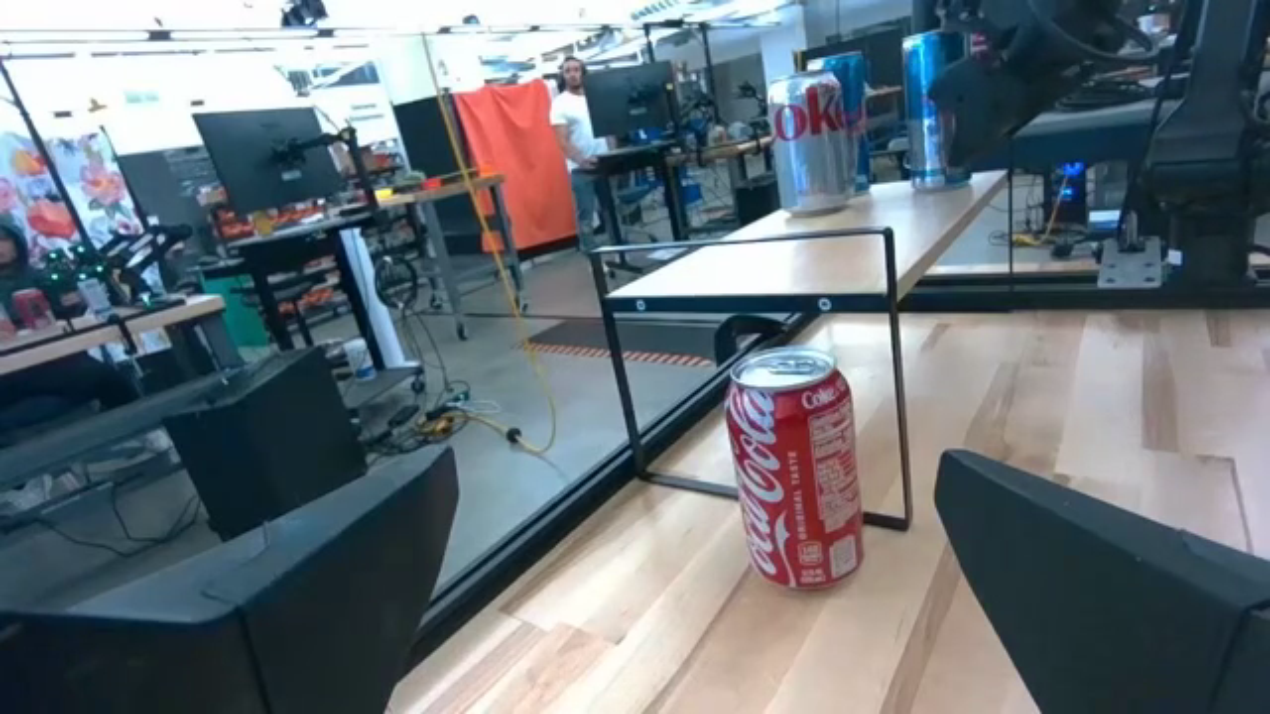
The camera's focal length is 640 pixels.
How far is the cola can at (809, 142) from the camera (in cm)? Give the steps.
Actual size ≈ 6.6 cm
Edge pixels: (772, 147), (847, 139)
Size in the image = √((847 - 772)² + (147 - 139)²) = 75 px
Distance = focal length × actual size / size in the image = 640 × 6.6 / 75 = 56.3 cm
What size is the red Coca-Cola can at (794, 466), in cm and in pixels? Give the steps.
Actual size ≈ 12.9 cm
Edge pixels: (783, 348), (807, 588)
Size in the image = √((807 - 783)² + (588 - 348)²) = 241 px
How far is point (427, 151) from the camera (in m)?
4.817
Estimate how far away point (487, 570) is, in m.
0.406
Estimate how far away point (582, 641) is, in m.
0.352
